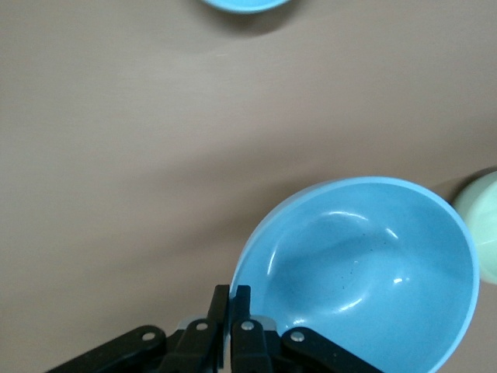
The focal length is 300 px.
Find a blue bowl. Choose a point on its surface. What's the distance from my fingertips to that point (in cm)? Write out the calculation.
Where the fingertips would meet: pixel (232, 303), depth ≈ 16.4 cm
Blue bowl: pixel (363, 260), depth ≈ 17.8 cm
Ahead = object depth − fingertip depth = 17.8 − 16.4 = 1.4 cm
Right of the fingertips ≈ 7.7 cm
Down from the fingertips ≈ -2.0 cm
Total distance = √(ahead² + right² + down²) = √(1.4² + 7.7² + (-2.0)²) = 8.1 cm
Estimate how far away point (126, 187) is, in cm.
32.2
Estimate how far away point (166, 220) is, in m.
0.333
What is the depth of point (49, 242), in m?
0.326
